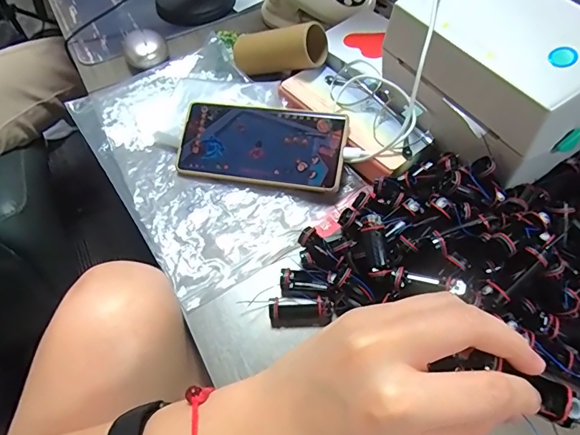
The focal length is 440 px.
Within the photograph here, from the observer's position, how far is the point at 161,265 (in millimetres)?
380

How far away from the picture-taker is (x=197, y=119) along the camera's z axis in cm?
44.1

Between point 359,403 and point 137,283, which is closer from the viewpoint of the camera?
point 359,403

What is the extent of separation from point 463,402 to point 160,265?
11.00 inches

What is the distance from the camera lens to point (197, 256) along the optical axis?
38.2 centimetres

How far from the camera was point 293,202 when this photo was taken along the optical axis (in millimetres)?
410

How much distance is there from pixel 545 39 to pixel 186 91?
0.331m

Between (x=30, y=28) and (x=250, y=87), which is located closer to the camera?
(x=250, y=87)

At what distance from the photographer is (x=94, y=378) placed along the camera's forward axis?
0.291 meters

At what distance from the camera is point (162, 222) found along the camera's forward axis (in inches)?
15.87

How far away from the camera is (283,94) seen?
18.00 inches

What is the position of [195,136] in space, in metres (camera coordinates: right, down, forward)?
(-0.095, -0.081, 0.437)

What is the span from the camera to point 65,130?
4.936 feet

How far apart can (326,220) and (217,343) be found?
0.141 metres

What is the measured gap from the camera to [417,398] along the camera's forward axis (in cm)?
16.6

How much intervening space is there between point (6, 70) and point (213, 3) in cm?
63.8

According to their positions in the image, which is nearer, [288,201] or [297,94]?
[288,201]

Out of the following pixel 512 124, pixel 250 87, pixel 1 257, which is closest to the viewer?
pixel 512 124

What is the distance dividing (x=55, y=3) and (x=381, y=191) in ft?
1.866

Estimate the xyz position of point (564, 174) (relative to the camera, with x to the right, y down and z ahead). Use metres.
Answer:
(0.236, -0.037, 0.376)

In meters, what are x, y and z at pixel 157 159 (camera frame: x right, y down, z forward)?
(-0.137, -0.060, 0.452)

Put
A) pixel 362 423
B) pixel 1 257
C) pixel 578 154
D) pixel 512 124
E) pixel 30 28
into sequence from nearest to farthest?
pixel 362 423 < pixel 512 124 < pixel 578 154 < pixel 1 257 < pixel 30 28

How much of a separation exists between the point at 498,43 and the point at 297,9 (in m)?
0.290
